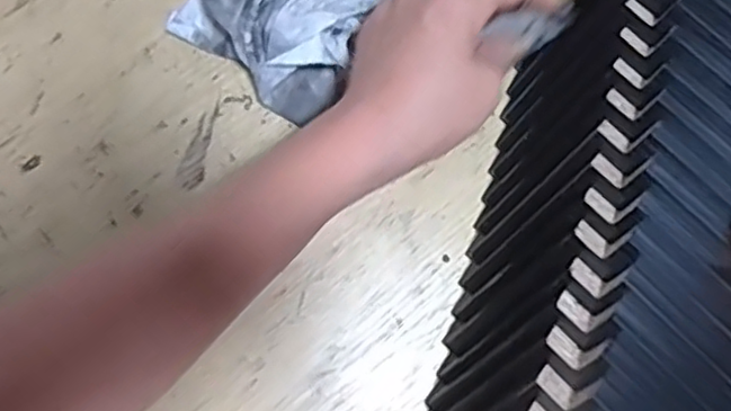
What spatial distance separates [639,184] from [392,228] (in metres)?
0.154

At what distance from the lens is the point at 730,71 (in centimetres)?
34.1

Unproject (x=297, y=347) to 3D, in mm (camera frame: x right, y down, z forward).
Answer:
(-38, 78, 425)

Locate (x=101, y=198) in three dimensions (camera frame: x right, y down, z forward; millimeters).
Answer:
(-157, -6, 439)

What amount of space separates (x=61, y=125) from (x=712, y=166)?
0.368m

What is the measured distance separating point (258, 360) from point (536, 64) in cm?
23.6

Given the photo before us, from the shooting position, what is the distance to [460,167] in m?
0.442

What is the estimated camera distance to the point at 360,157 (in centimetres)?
31.9

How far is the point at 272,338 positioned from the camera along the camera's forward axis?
0.427m

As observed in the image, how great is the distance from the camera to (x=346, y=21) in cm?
40.6

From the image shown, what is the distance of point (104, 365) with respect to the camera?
307mm

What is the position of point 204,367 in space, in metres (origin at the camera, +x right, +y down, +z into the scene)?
(-0.091, 0.089, 0.427)

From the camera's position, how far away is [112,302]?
297 millimetres

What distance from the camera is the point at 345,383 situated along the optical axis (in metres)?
0.423

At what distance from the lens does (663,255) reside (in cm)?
32.7
